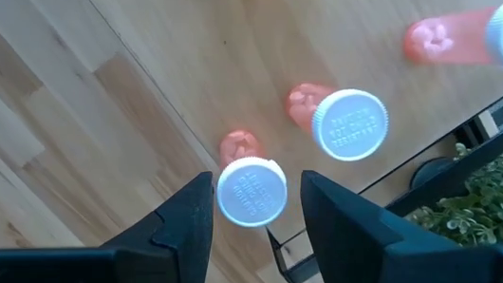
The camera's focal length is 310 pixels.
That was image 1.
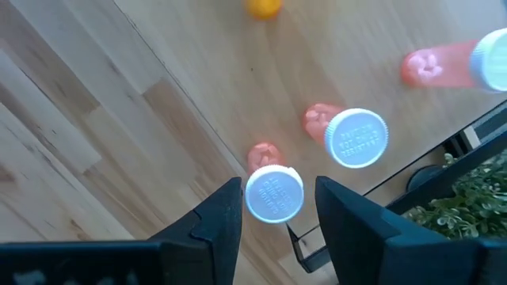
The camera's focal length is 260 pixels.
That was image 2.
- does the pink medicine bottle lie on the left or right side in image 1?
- Right
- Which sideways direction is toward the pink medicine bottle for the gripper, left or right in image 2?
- Right
